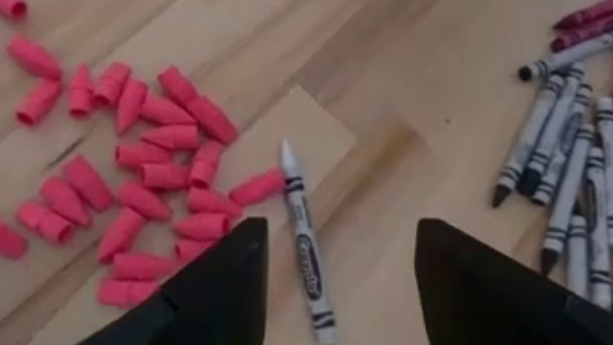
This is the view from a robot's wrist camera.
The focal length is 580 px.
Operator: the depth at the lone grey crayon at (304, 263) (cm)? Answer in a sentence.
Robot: The lone grey crayon at (304, 263) appears at a camera distance of 25.8 centimeters.
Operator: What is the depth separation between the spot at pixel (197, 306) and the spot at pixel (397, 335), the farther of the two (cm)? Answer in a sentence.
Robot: The depth offset of the spot at pixel (397, 335) relative to the spot at pixel (197, 306) is 19.5 centimeters.
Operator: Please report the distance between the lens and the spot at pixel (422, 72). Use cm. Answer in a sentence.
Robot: Along the camera's viewing axis, the spot at pixel (422, 72) is 30.8 centimeters out.
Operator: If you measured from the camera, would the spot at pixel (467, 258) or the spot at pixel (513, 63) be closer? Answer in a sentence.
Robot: Depth-wise, of the spot at pixel (467, 258) and the spot at pixel (513, 63), the nearer is the spot at pixel (467, 258).
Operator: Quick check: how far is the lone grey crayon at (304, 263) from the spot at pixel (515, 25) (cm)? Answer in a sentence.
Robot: From the lone grey crayon at (304, 263) to the spot at pixel (515, 25) it is 18.9 centimeters.
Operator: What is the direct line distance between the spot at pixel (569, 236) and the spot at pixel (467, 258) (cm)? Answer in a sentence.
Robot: The straight-line distance between the spot at pixel (569, 236) and the spot at pixel (467, 258) is 23.6 centimeters.
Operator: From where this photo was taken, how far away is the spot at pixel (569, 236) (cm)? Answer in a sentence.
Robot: The spot at pixel (569, 236) appears at a camera distance of 29.6 centimeters.
